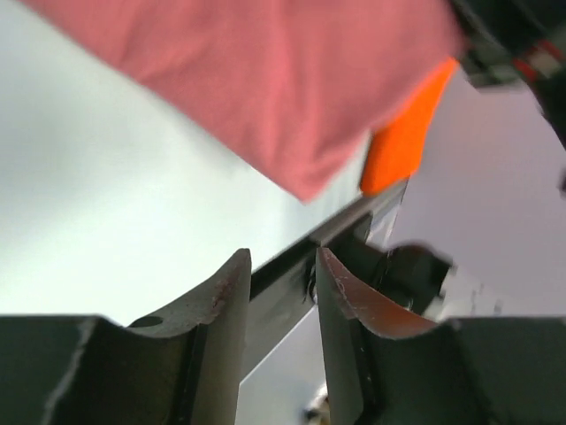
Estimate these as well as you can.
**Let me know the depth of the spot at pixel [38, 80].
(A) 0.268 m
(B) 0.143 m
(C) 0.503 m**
(B) 0.143 m

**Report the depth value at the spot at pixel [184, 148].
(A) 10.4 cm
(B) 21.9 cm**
(B) 21.9 cm

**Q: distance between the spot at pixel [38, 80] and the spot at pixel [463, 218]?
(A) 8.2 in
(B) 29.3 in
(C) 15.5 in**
(B) 29.3 in

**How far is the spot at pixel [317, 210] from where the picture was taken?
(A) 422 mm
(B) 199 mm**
(A) 422 mm

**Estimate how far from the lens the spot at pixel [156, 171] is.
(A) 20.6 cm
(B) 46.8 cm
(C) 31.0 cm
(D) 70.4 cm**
(A) 20.6 cm

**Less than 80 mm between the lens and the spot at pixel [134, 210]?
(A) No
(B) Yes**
(A) No

